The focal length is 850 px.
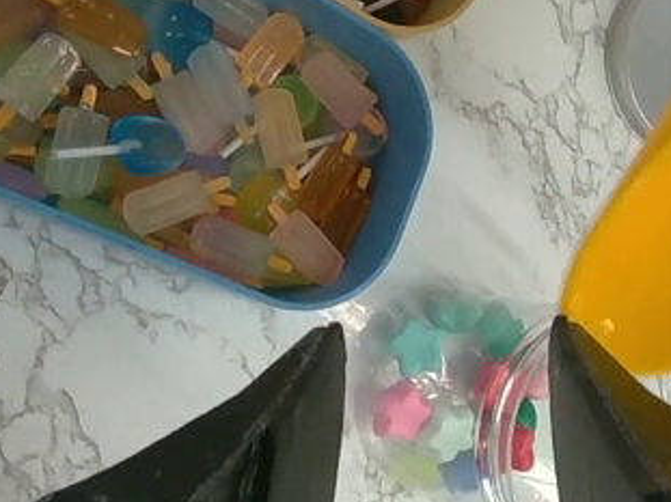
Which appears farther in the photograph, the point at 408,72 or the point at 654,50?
the point at 654,50

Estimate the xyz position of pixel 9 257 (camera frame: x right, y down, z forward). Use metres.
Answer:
(-0.103, 0.002, 0.287)

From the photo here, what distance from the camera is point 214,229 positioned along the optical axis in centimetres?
29.4

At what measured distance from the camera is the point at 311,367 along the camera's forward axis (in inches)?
4.64

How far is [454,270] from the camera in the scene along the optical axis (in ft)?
1.18

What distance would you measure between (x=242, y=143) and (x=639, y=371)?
175 millimetres

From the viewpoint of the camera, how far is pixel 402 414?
12.80 inches

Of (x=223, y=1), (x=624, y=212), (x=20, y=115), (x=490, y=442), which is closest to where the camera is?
(x=624, y=212)

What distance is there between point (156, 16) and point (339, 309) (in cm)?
12.7

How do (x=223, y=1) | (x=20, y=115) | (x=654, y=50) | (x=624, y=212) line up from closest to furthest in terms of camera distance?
(x=624, y=212)
(x=20, y=115)
(x=223, y=1)
(x=654, y=50)

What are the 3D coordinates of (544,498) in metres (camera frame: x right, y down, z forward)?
(0.089, 0.105, 0.352)

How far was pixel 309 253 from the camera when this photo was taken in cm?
30.4

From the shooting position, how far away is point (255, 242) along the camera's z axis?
11.72 inches

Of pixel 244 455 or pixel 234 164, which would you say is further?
pixel 234 164

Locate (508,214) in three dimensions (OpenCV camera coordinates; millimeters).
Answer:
(77, -16, 370)

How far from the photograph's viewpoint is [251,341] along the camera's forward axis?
321mm

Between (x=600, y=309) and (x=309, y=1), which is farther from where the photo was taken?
(x=309, y=1)

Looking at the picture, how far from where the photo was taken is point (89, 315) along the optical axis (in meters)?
0.30

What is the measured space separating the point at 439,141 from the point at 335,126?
59 millimetres

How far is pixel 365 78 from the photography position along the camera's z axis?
0.32 m

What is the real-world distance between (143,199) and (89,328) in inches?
1.98

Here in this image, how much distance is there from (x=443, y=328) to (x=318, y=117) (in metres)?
0.10

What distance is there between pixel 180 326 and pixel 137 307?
17 mm
